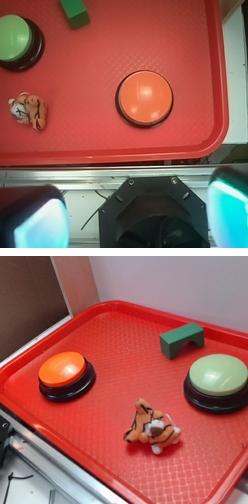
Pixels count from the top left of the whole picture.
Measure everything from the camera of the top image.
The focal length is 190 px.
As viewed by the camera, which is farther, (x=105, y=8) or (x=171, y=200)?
(x=105, y=8)

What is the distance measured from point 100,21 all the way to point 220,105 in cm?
22.4

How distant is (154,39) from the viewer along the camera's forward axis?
29.6 centimetres

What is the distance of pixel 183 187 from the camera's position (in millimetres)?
244

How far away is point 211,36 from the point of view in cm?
28.8

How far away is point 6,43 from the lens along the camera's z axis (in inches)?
10.76

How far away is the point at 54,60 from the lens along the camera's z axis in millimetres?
300

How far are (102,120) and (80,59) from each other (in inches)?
3.90

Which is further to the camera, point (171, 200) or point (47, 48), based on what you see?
point (47, 48)

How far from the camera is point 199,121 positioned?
284mm

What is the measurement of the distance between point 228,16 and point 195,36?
0.190 feet

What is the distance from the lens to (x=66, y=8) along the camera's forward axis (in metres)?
0.280

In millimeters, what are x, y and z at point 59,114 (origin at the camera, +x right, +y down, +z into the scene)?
(-97, -14, 294)

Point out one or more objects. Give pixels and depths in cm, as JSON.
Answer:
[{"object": "metal rail", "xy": [95, 174], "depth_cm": 27.9}]

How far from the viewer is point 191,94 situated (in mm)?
287

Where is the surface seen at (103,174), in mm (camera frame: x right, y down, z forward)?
(-30, 72, 278)

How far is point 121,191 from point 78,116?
125mm
